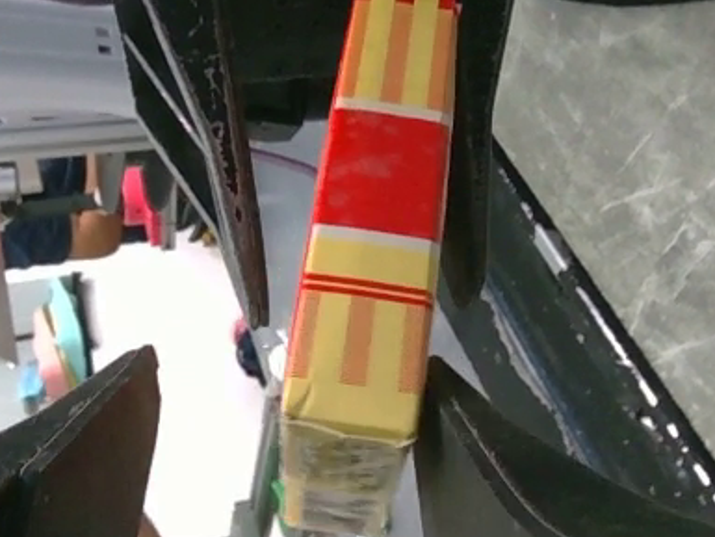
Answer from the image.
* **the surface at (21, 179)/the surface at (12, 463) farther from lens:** the surface at (21, 179)
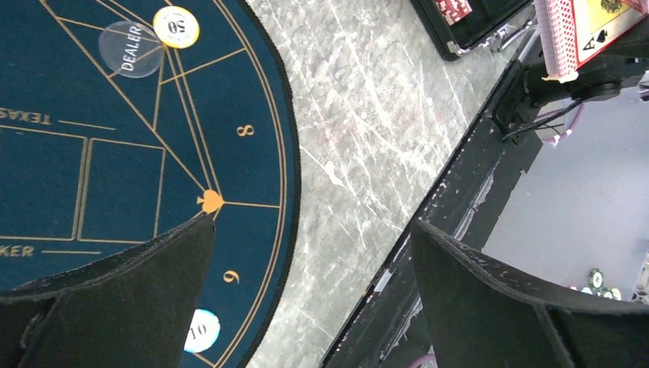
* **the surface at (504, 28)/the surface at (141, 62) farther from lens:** the surface at (504, 28)
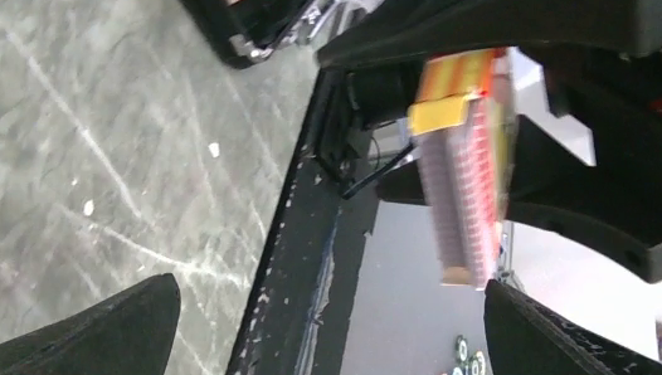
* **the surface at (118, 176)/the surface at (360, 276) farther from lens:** the surface at (360, 276)
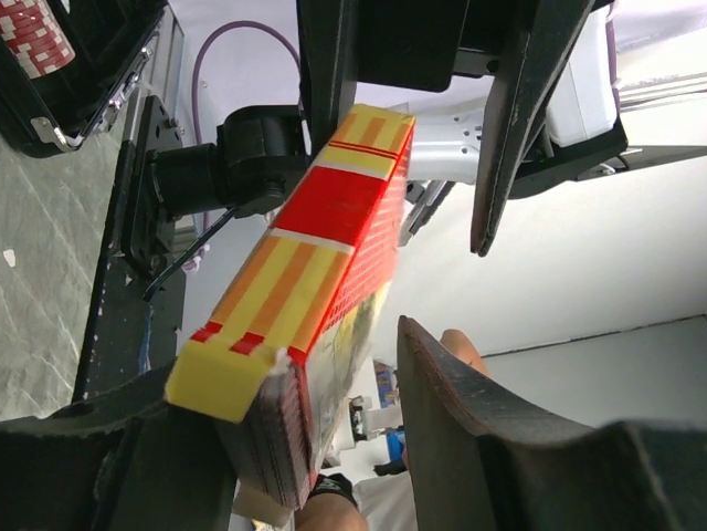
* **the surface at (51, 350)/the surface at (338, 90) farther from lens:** the surface at (51, 350)
